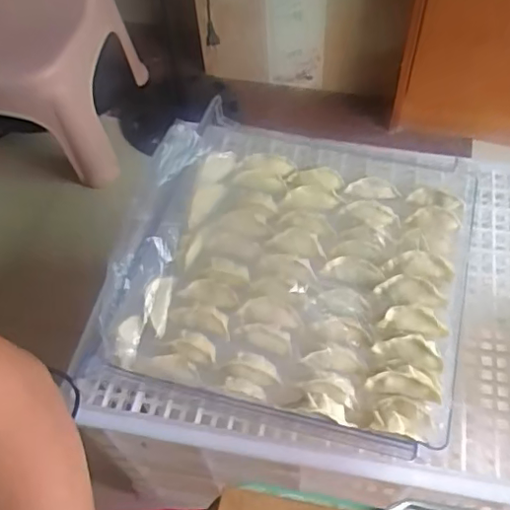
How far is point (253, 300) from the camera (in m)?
0.60
